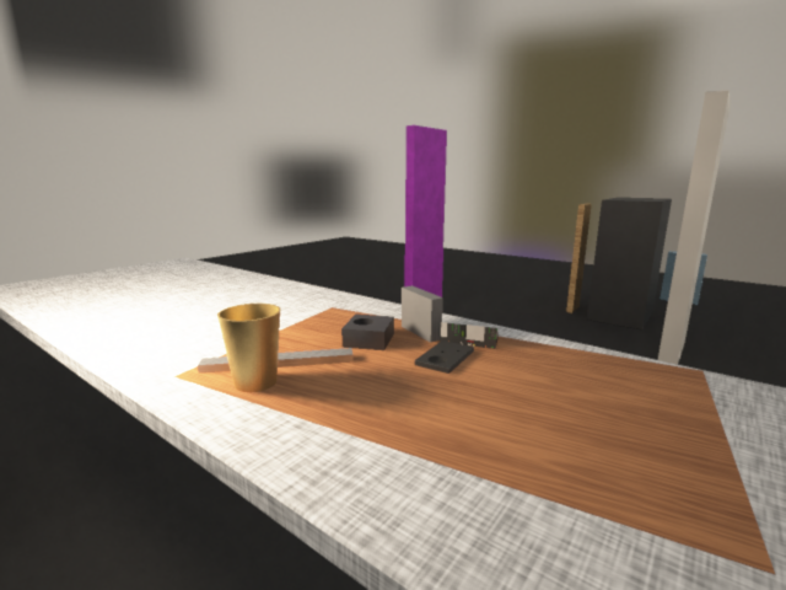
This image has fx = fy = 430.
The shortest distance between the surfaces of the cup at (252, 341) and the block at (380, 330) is 13 cm.
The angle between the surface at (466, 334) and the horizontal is 90°.
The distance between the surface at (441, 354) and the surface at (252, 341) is 28 cm.
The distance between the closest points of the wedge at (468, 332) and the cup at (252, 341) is 27 cm.
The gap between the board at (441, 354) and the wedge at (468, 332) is 1 cm.
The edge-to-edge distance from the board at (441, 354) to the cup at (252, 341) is 19 cm.
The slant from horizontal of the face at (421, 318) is 90°.
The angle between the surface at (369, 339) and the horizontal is 90°.
